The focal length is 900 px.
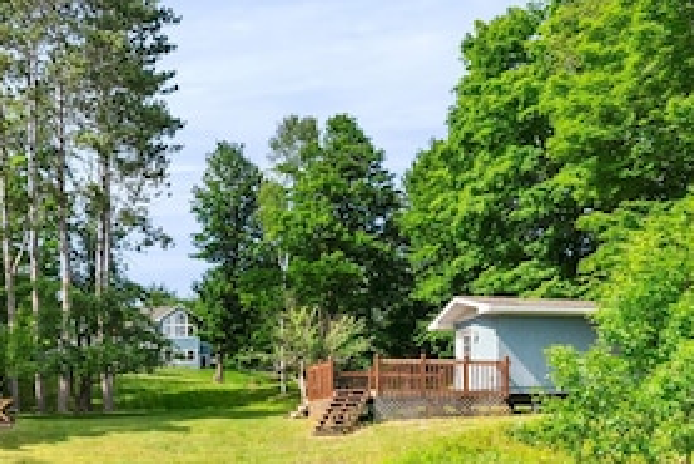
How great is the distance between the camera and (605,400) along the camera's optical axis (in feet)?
56.3

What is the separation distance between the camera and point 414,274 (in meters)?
46.6

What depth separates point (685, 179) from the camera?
3249 centimetres

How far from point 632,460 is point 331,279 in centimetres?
2661

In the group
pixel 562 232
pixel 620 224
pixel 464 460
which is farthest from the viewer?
pixel 562 232

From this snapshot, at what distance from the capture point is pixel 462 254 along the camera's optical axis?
40139 millimetres

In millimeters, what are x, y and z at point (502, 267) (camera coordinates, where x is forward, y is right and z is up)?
(38639, 6145, -1531)

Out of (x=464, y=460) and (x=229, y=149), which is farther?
(x=229, y=149)

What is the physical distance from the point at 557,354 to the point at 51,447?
1373 centimetres

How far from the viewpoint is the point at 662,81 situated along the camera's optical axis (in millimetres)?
30949

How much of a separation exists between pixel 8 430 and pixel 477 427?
14.1 m

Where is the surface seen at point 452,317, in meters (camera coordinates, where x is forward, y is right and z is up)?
(33.19, 3.61, -3.10)

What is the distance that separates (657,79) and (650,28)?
1750 mm

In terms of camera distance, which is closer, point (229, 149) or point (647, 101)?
point (647, 101)

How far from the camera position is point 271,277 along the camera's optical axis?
47522mm

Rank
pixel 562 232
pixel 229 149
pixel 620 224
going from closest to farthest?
pixel 620 224 → pixel 562 232 → pixel 229 149

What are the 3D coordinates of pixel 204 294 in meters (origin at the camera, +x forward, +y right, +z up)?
(52.49, -8.45, -3.71)

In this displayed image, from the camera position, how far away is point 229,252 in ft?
178

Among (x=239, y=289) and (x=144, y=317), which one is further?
(x=239, y=289)

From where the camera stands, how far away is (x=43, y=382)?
123 feet

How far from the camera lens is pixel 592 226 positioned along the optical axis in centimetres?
3187

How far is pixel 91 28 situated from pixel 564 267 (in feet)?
69.4

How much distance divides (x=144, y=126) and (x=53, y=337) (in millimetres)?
9582
